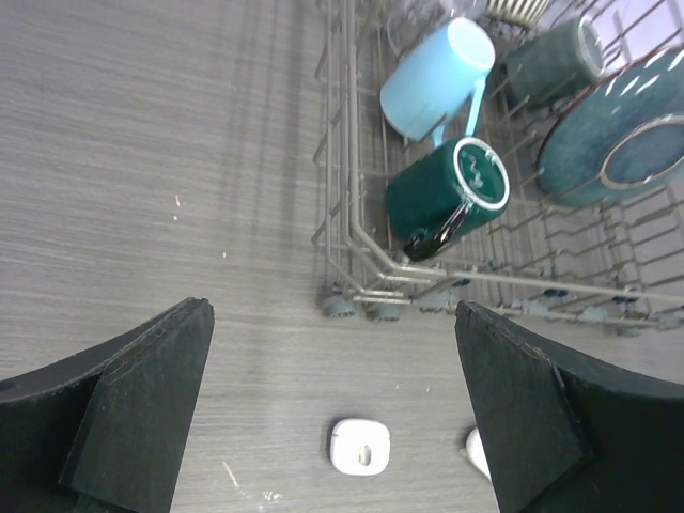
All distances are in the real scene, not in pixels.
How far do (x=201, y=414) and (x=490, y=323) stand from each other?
295 millimetres

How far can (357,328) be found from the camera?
0.41 m

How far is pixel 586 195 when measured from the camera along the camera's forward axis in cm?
47.0

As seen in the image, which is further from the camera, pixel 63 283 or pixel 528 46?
pixel 528 46

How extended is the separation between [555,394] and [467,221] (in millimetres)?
293

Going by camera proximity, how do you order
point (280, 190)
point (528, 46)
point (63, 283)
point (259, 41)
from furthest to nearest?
point (528, 46) > point (259, 41) > point (280, 190) > point (63, 283)

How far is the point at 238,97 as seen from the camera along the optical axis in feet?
1.45

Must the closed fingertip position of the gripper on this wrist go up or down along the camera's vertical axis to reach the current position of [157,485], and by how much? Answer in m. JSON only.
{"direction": "down", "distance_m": 0.040}

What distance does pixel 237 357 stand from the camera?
14.39 inches

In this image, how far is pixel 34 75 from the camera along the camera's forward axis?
37.6 centimetres

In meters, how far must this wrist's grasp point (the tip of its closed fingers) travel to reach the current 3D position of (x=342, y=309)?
0.23

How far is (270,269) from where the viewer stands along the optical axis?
39.9cm

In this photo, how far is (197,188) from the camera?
1.303 feet

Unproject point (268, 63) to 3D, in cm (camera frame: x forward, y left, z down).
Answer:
(46.7, 8.3, -21.8)

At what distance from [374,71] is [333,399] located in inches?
14.87

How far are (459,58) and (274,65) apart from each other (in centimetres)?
20.6

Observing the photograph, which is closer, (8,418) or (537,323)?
(8,418)

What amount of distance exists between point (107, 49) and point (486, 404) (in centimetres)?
46.6

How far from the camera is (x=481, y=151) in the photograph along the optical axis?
371mm

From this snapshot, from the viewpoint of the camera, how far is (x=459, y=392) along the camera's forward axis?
429 mm

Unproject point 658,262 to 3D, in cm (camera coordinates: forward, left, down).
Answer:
(59.5, -45.2, 0.5)

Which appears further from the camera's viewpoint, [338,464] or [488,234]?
[488,234]

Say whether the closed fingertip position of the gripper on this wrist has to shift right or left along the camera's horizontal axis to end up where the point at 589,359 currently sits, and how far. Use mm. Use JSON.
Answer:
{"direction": "right", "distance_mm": 58}

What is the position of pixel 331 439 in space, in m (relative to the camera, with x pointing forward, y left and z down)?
(0.360, 0.010, 0.156)

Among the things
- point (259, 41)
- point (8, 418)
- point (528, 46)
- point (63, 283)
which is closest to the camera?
point (8, 418)

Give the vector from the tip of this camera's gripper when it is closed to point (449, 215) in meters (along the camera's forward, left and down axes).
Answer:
(0.206, -0.093, -0.055)

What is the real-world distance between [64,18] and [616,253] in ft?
2.29
